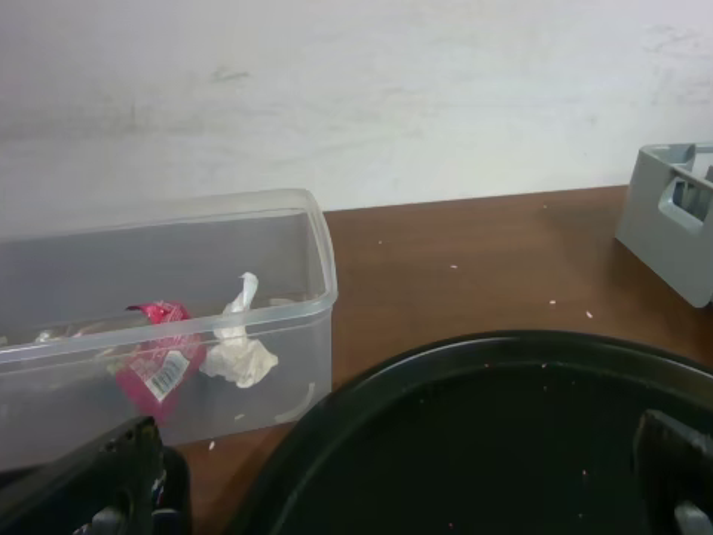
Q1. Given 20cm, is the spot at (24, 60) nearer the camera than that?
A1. nope

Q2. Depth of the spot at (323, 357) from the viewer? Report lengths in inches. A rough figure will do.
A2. 12in

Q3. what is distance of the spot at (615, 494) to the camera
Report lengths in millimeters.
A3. 256mm

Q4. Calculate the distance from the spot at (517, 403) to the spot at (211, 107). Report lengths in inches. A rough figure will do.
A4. 18in

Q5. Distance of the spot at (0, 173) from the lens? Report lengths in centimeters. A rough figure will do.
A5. 56cm

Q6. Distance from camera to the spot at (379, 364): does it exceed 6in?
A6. yep

